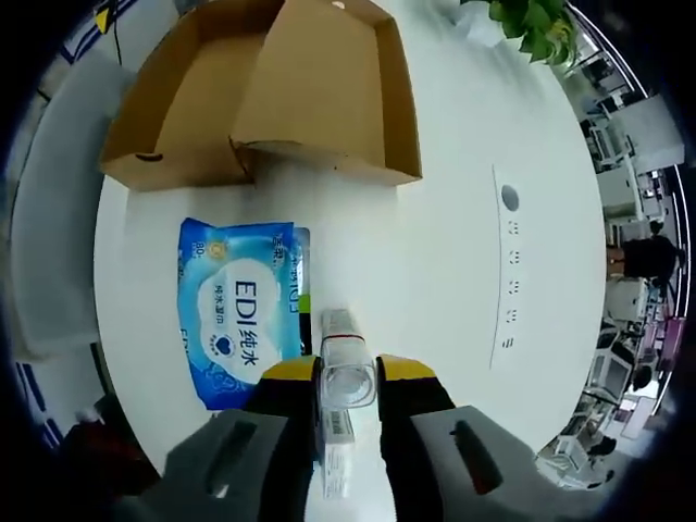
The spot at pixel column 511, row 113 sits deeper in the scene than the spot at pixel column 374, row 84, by 0.068 metres.
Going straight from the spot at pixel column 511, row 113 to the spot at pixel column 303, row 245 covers 0.442 metres.
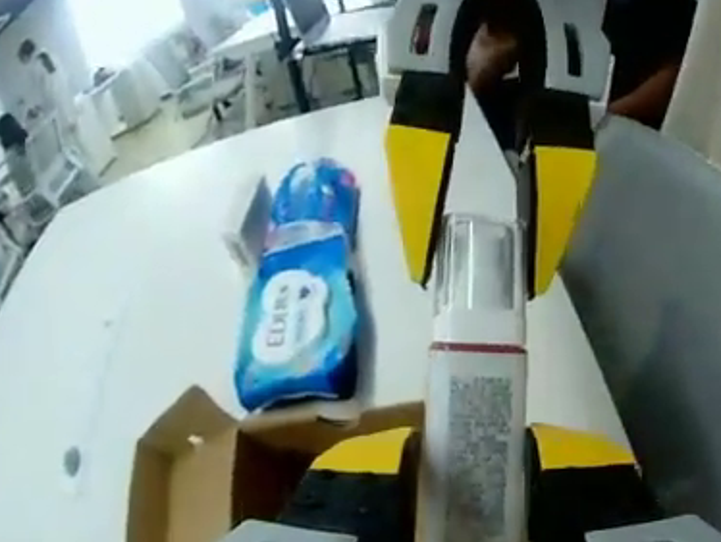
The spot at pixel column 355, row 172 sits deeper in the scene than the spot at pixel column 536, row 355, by 0.271 metres.
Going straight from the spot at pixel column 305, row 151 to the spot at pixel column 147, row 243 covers 0.321 metres.
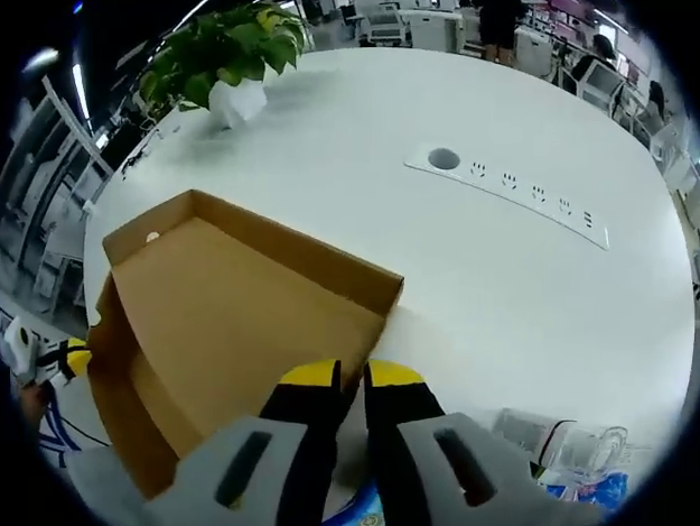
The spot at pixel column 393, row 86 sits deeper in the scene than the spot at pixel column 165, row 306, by 0.203 metres.
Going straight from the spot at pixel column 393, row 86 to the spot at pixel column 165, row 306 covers 0.516 metres.
